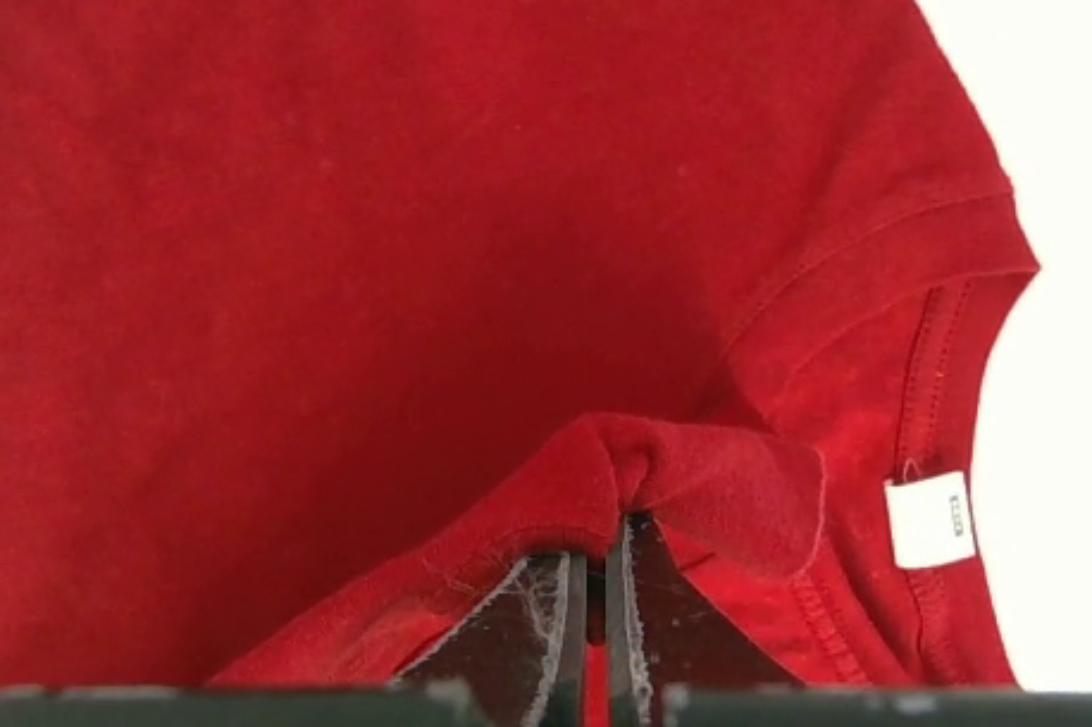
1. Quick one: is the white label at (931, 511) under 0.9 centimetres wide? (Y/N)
N.
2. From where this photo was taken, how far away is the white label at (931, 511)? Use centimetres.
Around 25.2 centimetres.
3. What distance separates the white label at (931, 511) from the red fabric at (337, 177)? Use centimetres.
approx 17.3 centimetres
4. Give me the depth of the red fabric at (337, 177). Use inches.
Roughly 7.9 inches from the viewpoint.
